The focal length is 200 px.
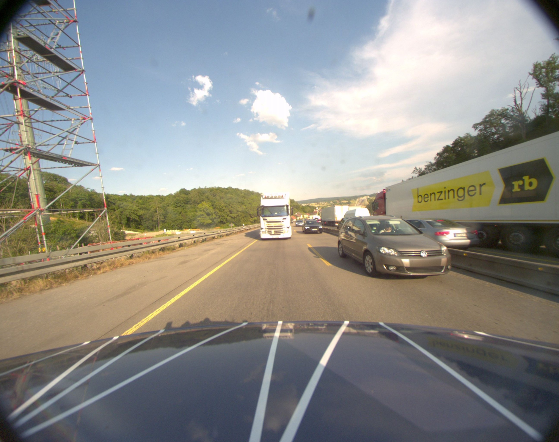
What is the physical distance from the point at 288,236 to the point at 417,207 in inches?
358

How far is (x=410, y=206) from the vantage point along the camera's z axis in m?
13.1

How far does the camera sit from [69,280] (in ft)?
18.6

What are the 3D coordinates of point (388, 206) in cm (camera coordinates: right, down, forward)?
(878, -134, 1591)

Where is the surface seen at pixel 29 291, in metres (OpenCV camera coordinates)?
(-6.17, 1.68, 4.82)

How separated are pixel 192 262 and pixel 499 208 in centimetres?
1258

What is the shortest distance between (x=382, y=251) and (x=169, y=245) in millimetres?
10337

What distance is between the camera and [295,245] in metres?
12.8

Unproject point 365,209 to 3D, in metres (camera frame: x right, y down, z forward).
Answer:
(10.92, -1.79, 25.42)

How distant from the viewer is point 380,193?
57.8ft

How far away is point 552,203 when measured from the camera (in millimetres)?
6211

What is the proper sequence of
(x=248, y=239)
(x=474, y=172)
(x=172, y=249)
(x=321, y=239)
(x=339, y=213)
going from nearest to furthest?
(x=474, y=172), (x=172, y=249), (x=321, y=239), (x=248, y=239), (x=339, y=213)

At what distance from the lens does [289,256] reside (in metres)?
8.99

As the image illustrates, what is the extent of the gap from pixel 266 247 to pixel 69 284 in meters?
8.32

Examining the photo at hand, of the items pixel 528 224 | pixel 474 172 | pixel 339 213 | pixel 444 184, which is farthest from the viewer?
pixel 339 213

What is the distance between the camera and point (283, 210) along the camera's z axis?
56.7ft

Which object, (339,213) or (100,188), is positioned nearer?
(100,188)

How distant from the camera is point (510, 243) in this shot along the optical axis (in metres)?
7.54

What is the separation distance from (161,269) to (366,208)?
24254 mm

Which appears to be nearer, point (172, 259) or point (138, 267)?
point (138, 267)

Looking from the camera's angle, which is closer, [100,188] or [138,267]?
[138,267]

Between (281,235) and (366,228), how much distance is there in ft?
30.3

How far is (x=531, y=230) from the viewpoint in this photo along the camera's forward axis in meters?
7.14
